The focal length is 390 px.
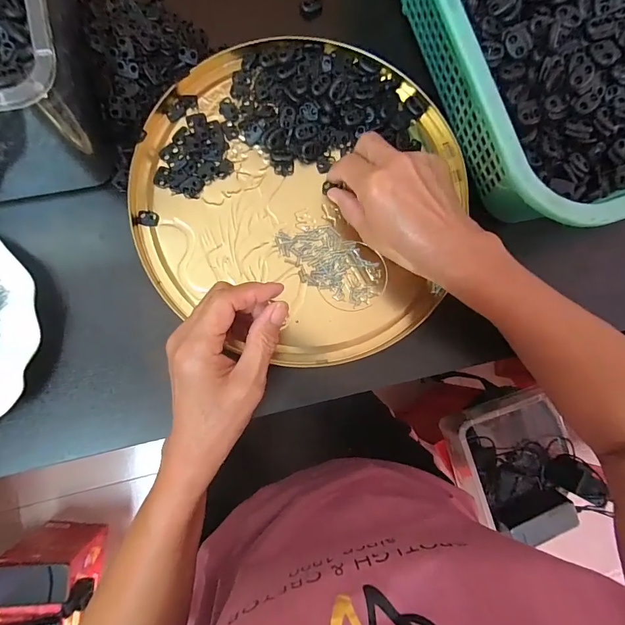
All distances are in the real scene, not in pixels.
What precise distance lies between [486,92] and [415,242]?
115mm

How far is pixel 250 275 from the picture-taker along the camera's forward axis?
1.127ft

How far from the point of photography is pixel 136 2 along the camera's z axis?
357mm

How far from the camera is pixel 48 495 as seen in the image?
103.7 centimetres

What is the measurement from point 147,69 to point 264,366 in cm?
27.2

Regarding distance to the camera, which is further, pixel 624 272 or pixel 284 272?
pixel 624 272

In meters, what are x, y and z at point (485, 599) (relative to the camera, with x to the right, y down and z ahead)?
(0.100, 0.165, 0.225)

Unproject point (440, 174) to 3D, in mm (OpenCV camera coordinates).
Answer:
(97, -105, 295)

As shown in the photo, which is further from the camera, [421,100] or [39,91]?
[421,100]

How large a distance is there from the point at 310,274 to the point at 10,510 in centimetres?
126.9

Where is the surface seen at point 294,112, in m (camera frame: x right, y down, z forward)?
(-0.016, -0.181, 0.353)

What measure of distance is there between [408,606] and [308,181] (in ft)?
1.082

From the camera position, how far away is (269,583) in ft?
0.919

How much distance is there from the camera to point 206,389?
0.818ft

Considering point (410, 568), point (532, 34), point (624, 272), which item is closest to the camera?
point (410, 568)

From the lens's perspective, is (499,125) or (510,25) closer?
(499,125)

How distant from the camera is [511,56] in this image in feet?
0.996

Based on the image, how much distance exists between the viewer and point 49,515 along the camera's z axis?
103.1cm

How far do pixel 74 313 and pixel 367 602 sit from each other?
1.035 feet

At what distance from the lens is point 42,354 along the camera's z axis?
314 mm

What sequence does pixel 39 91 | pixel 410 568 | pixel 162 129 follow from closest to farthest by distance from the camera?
pixel 39 91
pixel 410 568
pixel 162 129

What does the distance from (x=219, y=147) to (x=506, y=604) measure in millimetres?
391

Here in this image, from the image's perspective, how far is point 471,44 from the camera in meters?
0.279
